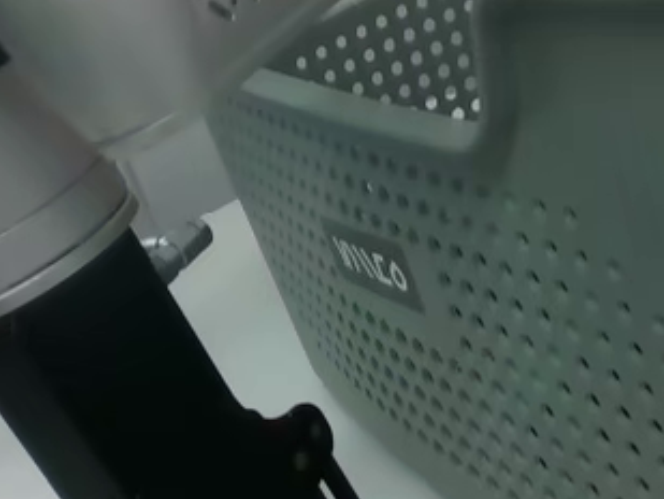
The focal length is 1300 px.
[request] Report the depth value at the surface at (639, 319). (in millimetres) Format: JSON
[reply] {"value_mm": 268}
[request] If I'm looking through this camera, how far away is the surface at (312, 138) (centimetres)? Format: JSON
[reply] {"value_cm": 37.4}
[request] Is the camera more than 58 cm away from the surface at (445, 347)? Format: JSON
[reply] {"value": false}
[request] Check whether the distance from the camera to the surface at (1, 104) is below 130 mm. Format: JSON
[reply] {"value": false}
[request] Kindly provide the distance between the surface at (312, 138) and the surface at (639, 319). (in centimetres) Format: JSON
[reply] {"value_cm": 13.4}
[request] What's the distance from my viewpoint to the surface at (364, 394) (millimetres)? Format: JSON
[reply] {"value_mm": 464}
